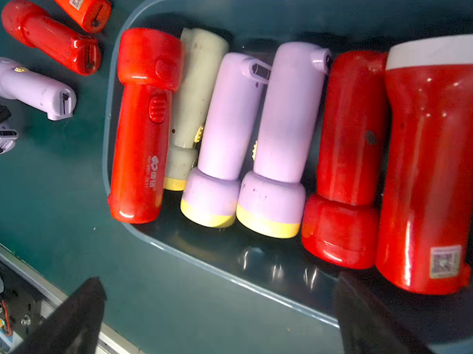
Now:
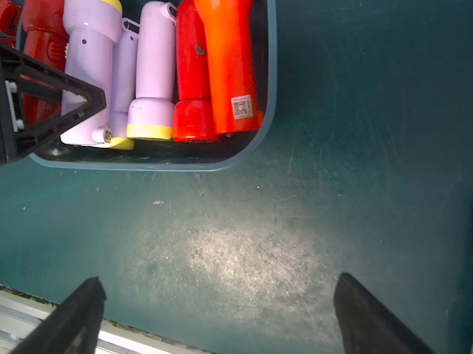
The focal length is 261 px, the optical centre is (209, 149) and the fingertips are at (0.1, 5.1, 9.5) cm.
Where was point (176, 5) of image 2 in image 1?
[336, 52]
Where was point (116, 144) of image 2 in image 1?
[219, 224]
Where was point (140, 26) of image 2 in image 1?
[272, 71]
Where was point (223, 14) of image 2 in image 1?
[444, 122]
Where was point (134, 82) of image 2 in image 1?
[250, 143]
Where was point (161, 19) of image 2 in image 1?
[311, 72]
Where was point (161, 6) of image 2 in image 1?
[313, 53]
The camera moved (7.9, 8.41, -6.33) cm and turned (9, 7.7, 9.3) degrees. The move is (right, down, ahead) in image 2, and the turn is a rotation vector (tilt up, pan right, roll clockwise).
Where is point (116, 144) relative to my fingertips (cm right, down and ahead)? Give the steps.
Same point in image 1: (219, 224)
Lens distortion: small
With the camera's turn undone = (219, 224) rotated by (-9, -7.7, -9.3) degrees = (200, 271)
Shift in y = 271 - 144 = 127 px
Pixels from centre = 271 - 149 = 122 px
Depth = (focal length * move down - pixels from centre * move ahead) / shift = (261 * 8.41 - 122 * (-6.33)) / 127 = (2195.01 - (-772.26)) / 127 = 2967.27 / 127 = 23.4 cm
Right of the camera = (x - centre x) * depth / focal length = (116 - 209) * 23.4 / 261 = -8.3 cm
Down from the camera = (y - centre y) * depth / focal length = (144 - 149) * 23.4 / 261 = -0.4 cm
Offset = (right, down, depth) - fingertips = (-8.3, -0.4, 23.4) - (0.1, 5.1, 9.5) = (-8.4, -5.5, 13.9) cm
Is that point where the fingertips would close? no
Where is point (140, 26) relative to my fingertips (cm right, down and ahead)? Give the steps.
Same point in image 1: (272, 71)
Lens distortion: small
With the camera's turn undone = (272, 71) rotated by (-9, -7.7, -9.3) degrees = (225, 109)
Shift in x = 225 - 140 = 85 px
Pixels from centre = 225 - 209 = 16 px
Depth = (focal length * move right - pixels from centre * move ahead) / shift = (261 * 7.9 - 16 * (-6.33)) / 85 = (2061.9 - (-101.28)) / 85 = 2163.18 / 85 = 25.4 cm
Right of the camera ~ -6.8 cm
Down from the camera ~ -11.2 cm
Offset = (right, down, depth) - fingertips = (-6.8, -11.2, 25.4) - (0.1, 5.1, 9.5) = (-6.9, -16.3, 15.9) cm
Is that point where the fingertips would close? no
